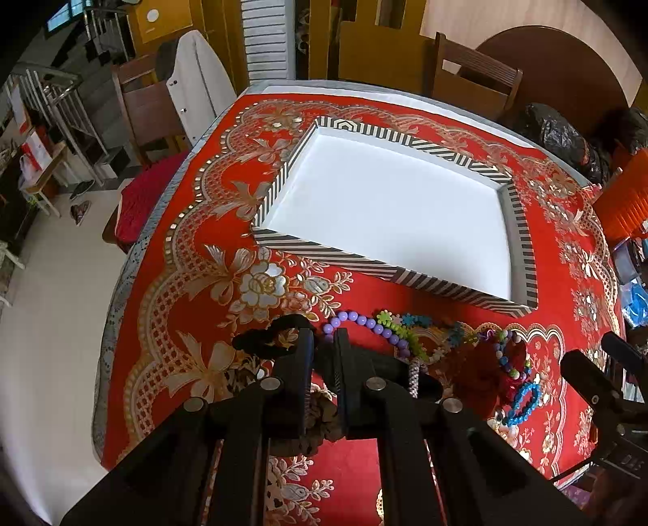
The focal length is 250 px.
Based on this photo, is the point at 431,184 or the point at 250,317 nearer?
the point at 250,317

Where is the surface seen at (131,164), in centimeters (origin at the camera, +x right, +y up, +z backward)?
(-161.0, 89.6, -145.8)

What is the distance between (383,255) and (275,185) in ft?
0.46

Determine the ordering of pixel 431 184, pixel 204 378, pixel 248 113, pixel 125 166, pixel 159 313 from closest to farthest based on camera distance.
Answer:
pixel 204 378, pixel 159 313, pixel 431 184, pixel 248 113, pixel 125 166

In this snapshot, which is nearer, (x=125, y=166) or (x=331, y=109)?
(x=331, y=109)

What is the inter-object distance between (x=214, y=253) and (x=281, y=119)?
286 mm

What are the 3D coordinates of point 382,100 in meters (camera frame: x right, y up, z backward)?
(0.127, 0.372, -0.439)

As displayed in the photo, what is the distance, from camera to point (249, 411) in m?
0.06

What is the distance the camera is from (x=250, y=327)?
8.93 inches

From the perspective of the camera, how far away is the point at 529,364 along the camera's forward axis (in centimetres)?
20.1

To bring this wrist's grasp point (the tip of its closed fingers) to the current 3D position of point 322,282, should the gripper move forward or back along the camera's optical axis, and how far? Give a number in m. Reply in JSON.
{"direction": "forward", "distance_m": 0.120}

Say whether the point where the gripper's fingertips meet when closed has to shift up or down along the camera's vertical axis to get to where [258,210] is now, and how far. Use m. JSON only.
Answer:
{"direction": "up", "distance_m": 0.096}

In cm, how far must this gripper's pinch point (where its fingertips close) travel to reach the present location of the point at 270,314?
11.6

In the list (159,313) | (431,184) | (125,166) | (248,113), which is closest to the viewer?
(159,313)

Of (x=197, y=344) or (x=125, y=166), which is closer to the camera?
(x=197, y=344)

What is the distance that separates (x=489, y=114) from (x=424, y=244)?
92.8cm

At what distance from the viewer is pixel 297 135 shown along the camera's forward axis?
1.178ft

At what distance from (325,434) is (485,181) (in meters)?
0.41

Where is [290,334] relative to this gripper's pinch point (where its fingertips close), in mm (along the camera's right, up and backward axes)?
(-31, -23, -94)

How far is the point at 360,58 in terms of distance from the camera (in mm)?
686

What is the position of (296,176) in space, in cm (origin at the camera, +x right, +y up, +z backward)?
(-3.7, 12.6, -31.2)

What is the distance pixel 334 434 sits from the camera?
175mm

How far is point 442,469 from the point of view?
5.0cm

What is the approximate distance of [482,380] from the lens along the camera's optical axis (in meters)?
0.20

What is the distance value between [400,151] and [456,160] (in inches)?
3.57

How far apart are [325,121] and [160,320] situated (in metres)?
0.35

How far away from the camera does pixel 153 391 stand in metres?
0.19
